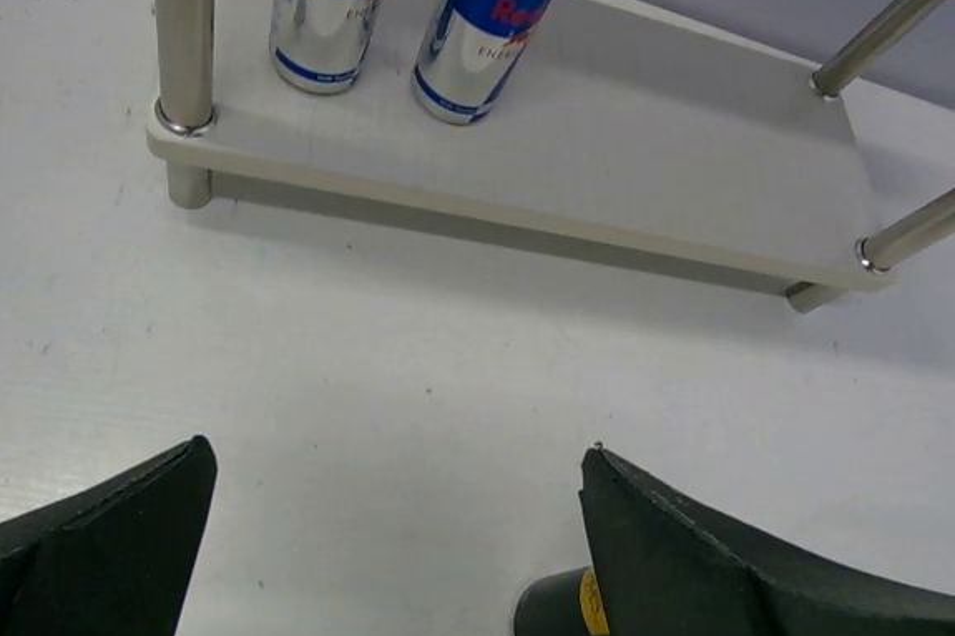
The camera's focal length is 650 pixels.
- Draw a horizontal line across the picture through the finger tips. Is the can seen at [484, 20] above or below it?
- above
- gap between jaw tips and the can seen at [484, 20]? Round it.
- around 11 in
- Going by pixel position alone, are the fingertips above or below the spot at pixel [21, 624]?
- above
